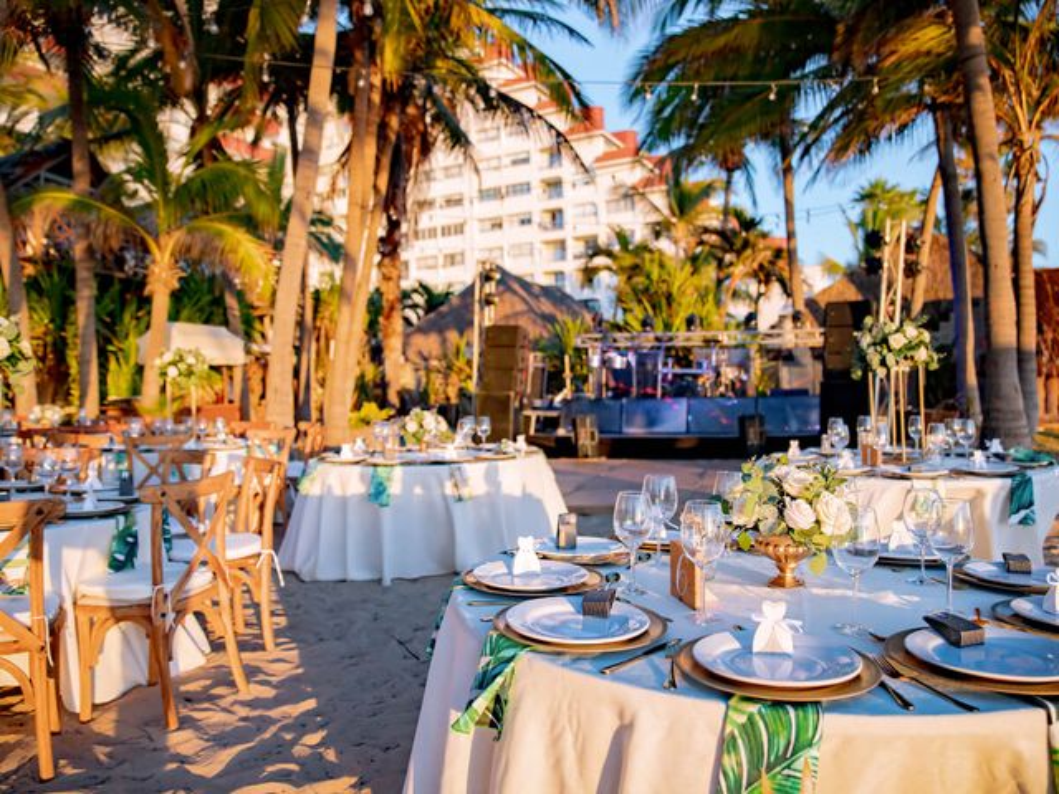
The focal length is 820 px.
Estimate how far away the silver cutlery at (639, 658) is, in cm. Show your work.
Opposite edges: (599, 672), (681, 639)
True size ≈ 17.1 cm
Apparent size = √((681 − 599)² + (672 − 639)²) = 88 px
Distance = focal length × true size / apparent size = 820 × 17.1 / 88 = 159.3 cm
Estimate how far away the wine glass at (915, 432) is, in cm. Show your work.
Opposite edges: (913, 413), (915, 449)
True size ≈ 22.6 cm
Apparent size = √((915 − 913)² + (449 − 413)²) = 36 px
Distance = focal length × true size / apparent size = 820 × 22.6 / 36 = 514.8 cm
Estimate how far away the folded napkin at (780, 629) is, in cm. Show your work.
Opposite edges: (776, 601), (776, 652)
True size ≈ 9.6 cm
Apparent size = 652 − 601 = 51 px
Distance = focal length × true size / apparent size = 820 × 9.6 / 51 = 154.4 cm
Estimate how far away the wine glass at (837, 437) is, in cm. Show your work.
Opposite edges: (831, 417), (841, 452)
True size ≈ 20.1 cm
Apparent size = √((841 − 831)² + (452 − 417)²) = 36 px
Distance = focal length × true size / apparent size = 820 × 20.1 / 36 = 457.8 cm
